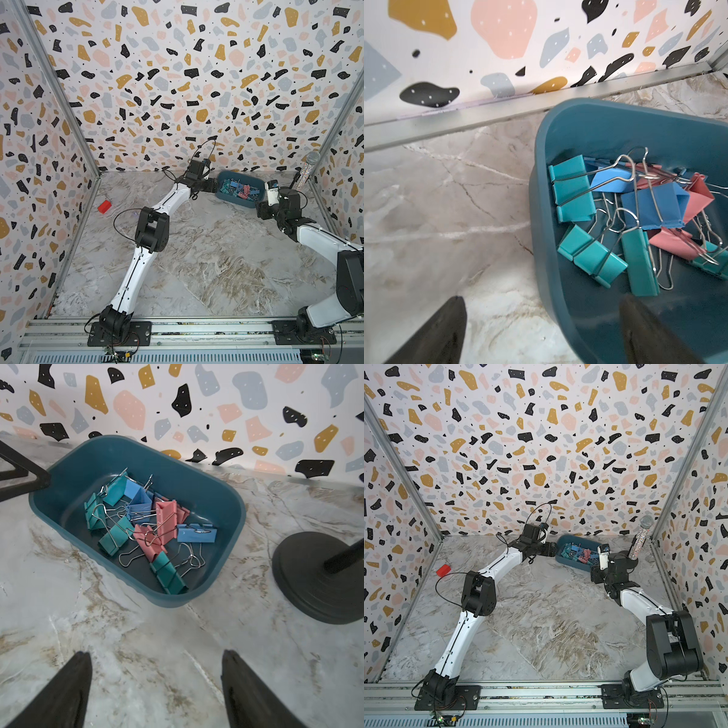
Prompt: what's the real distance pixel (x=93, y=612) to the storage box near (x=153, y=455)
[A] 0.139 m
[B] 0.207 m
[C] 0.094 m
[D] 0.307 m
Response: [B]

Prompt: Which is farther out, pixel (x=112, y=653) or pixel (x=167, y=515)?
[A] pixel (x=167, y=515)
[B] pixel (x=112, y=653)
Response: [A]

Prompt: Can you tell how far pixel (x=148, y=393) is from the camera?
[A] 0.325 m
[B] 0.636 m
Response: [A]

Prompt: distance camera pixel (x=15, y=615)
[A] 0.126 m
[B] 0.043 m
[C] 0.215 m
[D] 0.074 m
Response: [C]

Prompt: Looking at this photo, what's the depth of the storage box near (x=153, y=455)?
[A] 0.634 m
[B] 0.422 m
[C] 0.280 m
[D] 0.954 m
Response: [C]

